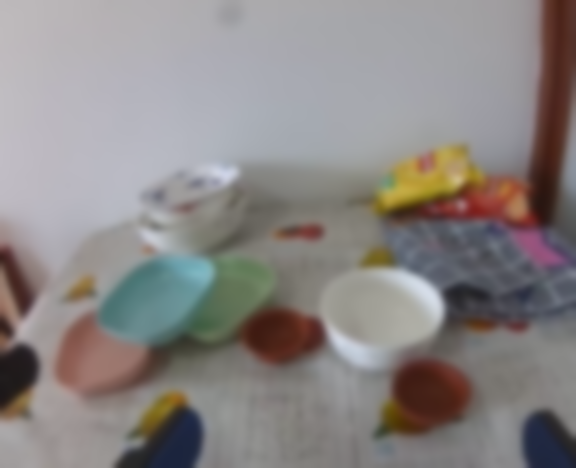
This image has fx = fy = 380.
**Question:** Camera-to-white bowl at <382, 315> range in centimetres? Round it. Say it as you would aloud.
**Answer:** thirty-nine centimetres

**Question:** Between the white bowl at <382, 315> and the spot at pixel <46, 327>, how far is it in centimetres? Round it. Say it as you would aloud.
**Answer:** fifty centimetres

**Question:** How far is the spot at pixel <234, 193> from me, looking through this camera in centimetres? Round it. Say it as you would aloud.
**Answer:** sixty-five centimetres

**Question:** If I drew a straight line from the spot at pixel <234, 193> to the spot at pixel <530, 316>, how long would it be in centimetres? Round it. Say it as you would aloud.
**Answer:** fifty centimetres

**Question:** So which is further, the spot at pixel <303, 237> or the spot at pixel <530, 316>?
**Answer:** the spot at pixel <303, 237>

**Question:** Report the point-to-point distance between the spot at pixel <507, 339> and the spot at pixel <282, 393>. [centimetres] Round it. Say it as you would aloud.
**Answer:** twenty-five centimetres

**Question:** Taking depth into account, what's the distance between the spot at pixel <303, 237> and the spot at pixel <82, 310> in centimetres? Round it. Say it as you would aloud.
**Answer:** thirty-eight centimetres

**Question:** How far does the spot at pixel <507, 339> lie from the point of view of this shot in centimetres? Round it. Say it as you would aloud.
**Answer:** thirty-five centimetres

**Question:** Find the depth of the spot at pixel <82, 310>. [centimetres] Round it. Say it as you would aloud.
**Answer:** fifty-two centimetres

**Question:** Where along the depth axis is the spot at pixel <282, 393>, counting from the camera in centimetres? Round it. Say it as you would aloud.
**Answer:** thirty-four centimetres

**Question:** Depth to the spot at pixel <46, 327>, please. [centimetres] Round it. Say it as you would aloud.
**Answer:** fifty centimetres

